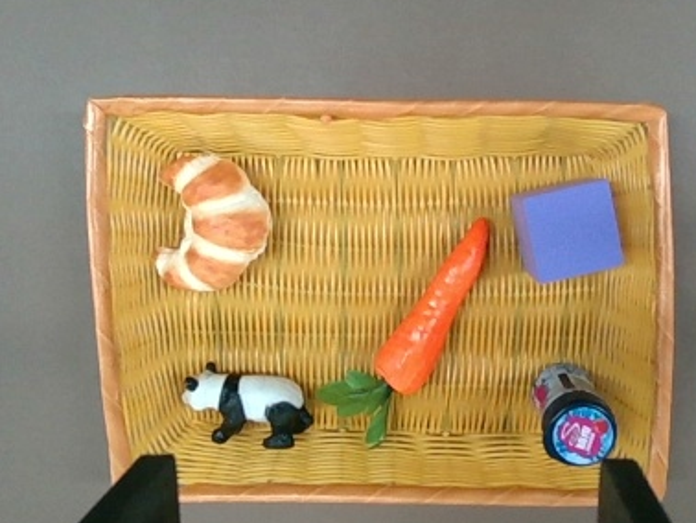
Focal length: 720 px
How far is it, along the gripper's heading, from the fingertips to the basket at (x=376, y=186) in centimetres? 38.7 cm
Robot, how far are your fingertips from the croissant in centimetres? 36.6 cm
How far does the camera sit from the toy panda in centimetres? 52.9 cm
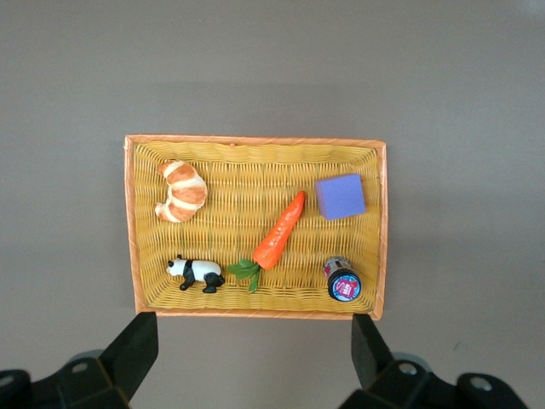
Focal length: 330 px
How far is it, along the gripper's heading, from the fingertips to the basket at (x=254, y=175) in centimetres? 40.3 cm
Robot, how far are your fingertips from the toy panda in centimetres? 40.4 cm
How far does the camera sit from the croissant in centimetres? 51.2 cm
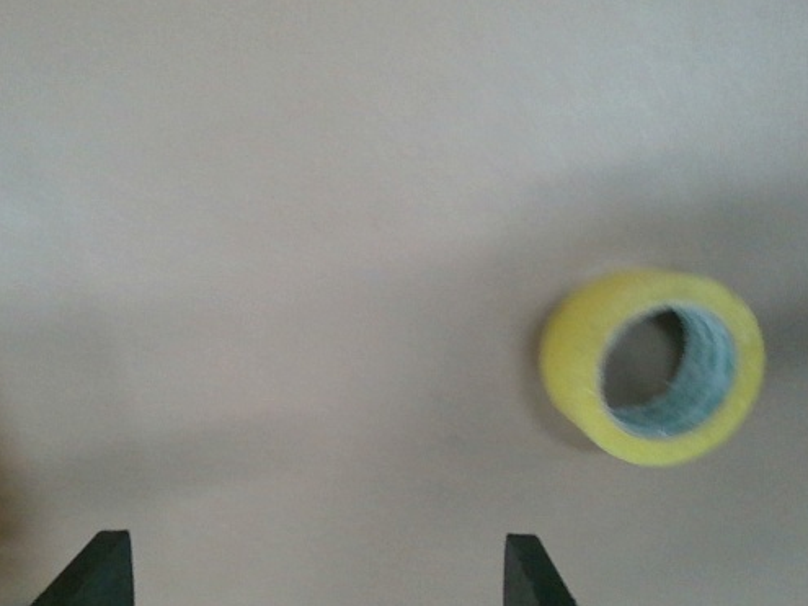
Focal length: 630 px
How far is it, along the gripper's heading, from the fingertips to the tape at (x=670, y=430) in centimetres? 20.5 cm
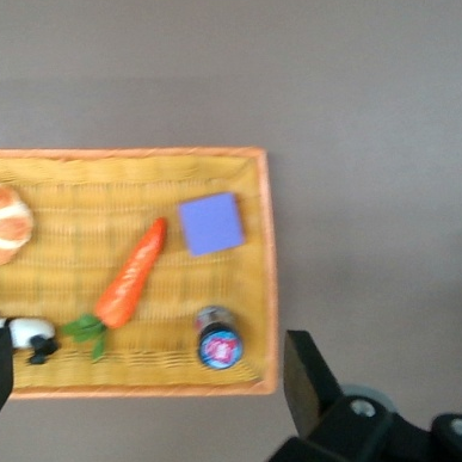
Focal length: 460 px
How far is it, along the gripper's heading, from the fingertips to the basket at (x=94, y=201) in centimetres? 42.0 cm
